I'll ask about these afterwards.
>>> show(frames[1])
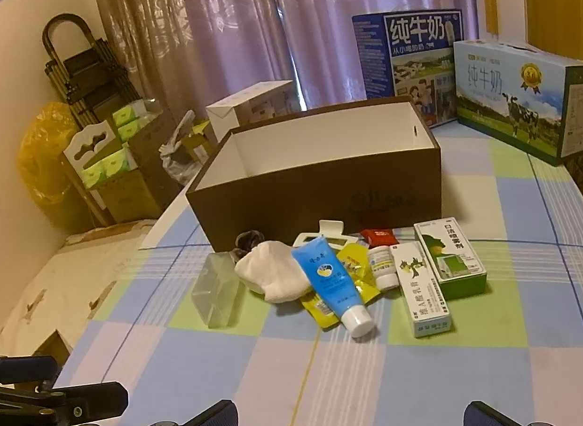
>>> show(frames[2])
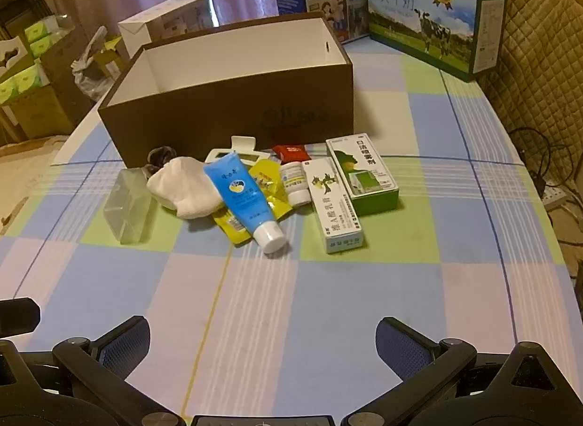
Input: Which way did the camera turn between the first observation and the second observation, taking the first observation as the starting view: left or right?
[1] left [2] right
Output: 2
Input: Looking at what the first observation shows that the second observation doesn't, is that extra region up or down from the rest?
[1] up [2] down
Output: 1
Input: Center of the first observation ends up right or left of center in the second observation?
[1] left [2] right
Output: 1
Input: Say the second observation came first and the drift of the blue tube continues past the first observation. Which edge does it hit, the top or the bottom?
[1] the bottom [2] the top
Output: 1
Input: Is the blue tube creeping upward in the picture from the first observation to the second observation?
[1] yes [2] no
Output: 1
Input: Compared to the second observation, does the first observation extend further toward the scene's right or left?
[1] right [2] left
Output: 2
